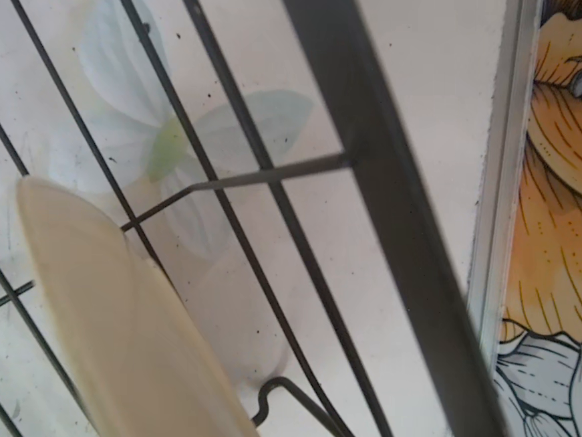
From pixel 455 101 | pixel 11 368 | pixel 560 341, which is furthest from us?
pixel 560 341

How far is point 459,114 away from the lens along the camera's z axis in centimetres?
24.6

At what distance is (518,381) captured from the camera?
0.308 meters

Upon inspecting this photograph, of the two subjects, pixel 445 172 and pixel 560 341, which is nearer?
pixel 445 172

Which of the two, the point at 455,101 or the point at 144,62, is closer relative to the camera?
the point at 144,62

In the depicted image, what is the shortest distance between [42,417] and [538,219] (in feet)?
0.995

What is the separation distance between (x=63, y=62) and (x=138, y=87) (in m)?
0.031

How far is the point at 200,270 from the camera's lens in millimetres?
205

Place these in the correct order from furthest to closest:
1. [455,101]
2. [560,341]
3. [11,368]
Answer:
[560,341], [455,101], [11,368]

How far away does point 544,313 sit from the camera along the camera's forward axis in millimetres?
295

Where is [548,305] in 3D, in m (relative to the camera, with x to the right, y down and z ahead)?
(0.158, 0.052, 0.293)

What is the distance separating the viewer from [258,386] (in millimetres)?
218

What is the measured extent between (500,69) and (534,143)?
0.261ft

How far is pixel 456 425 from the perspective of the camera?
0.264 feet

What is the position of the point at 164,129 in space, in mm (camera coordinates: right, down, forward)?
(-57, -36, 196)

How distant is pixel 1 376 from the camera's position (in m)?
0.179

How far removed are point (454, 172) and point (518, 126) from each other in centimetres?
9.9

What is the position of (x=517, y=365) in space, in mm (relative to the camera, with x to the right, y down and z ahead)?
(149, 92, 309)

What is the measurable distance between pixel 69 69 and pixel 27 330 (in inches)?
4.13

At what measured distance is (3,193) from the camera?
17.5 centimetres

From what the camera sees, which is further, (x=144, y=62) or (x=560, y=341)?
(x=560, y=341)

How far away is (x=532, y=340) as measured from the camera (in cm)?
30.2

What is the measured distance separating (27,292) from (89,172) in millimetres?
54
